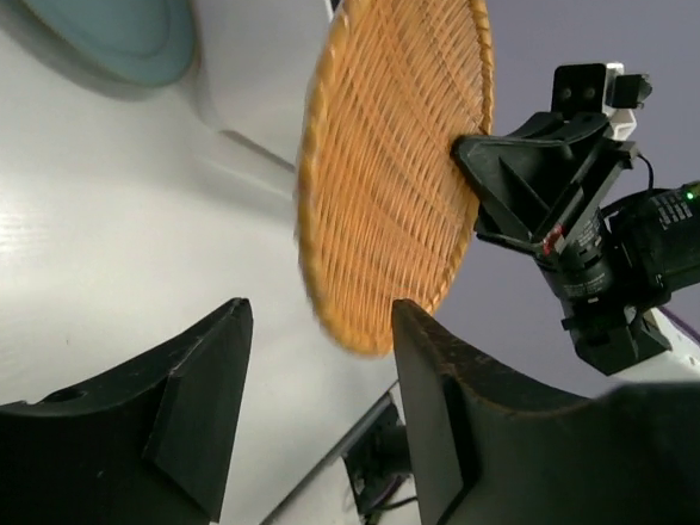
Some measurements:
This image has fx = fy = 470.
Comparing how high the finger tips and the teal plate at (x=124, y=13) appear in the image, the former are lower.
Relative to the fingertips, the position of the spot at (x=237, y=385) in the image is lower.
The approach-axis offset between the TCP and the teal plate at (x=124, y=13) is 32.8 cm.
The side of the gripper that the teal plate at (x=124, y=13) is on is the left.
